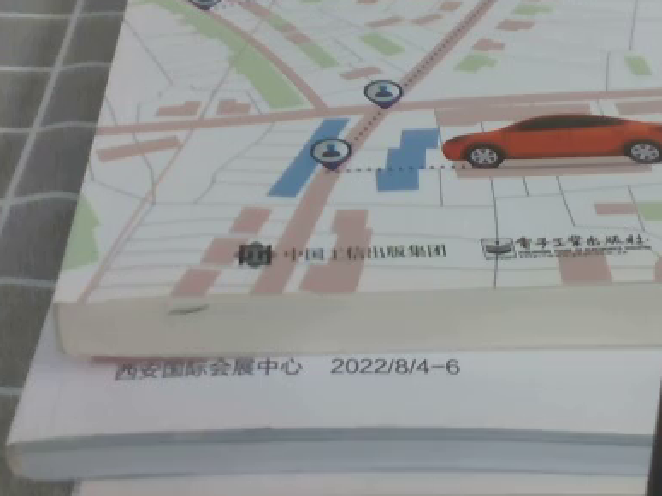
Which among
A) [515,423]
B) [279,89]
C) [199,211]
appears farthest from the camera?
[279,89]

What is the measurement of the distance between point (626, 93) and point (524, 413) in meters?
0.104

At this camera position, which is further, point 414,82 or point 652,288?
point 414,82

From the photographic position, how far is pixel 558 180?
0.255 meters

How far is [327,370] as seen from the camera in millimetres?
231

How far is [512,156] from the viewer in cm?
26.2

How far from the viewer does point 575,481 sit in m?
0.227

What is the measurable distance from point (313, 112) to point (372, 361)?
78mm

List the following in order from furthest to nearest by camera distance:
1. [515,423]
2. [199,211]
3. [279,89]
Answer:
[279,89]
[199,211]
[515,423]

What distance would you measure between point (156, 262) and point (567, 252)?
0.094 metres

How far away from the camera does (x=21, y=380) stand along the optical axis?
28.3 cm

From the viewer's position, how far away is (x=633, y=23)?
12.12 inches

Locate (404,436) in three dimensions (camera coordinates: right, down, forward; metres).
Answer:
(0.016, 0.040, 0.222)

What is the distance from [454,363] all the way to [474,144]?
0.205 feet

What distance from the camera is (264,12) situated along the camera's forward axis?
12.43 inches

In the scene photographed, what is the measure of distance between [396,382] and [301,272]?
3.2 centimetres

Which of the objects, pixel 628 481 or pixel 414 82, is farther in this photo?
pixel 414 82

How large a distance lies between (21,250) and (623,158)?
180mm

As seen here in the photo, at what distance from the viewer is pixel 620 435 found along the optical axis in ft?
0.722

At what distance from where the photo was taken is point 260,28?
0.309 meters

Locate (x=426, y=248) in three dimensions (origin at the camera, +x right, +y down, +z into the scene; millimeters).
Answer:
(22, 0, 238)

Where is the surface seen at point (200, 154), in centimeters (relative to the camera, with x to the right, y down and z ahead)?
(-3.3, -2.4, 26.5)

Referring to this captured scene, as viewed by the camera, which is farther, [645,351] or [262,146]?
[262,146]
